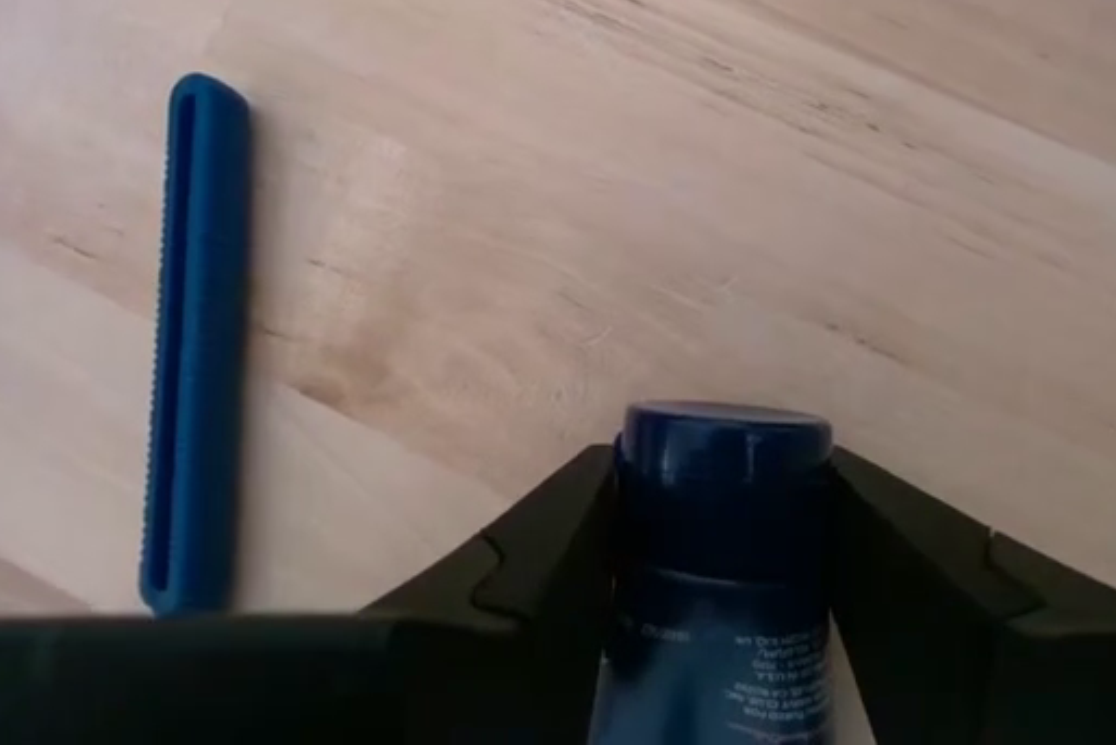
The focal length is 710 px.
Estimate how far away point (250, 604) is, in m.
0.114
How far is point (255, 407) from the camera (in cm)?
11.8
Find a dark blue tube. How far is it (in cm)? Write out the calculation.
Position in the image: (717, 680)
Edge pixels: (617, 573), (823, 573)
Apparent span = 823 − 617 = 206 px
Physical span ≈ 2.6 cm
Depth = focal length × physical span / apparent span = 710 × 2.6 / 206 = 9.0 cm
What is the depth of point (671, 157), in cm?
12.1
